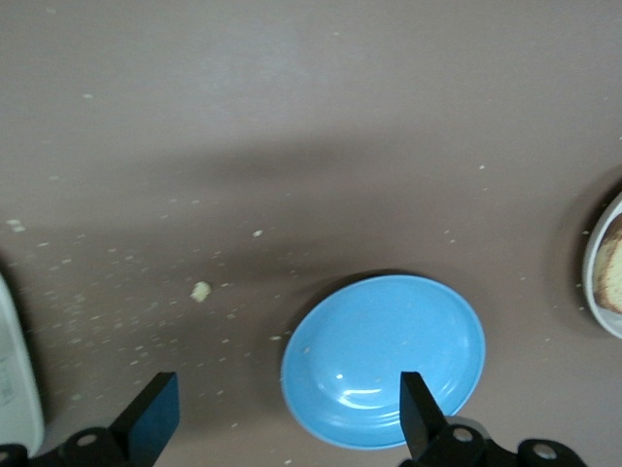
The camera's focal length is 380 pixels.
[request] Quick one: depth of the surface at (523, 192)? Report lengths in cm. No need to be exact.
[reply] about 35cm
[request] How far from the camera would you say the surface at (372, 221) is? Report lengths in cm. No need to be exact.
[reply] about 34cm
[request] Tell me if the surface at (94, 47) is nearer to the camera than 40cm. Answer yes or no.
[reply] yes
